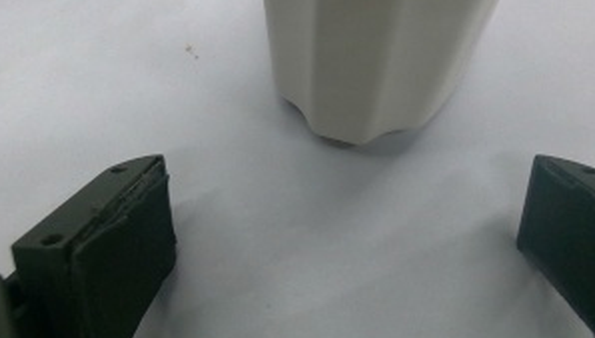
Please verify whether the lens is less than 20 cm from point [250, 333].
yes
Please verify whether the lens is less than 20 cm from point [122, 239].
yes
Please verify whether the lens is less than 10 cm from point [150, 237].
yes
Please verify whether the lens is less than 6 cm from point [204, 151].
no
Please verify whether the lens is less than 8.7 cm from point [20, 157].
no
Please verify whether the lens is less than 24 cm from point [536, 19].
yes
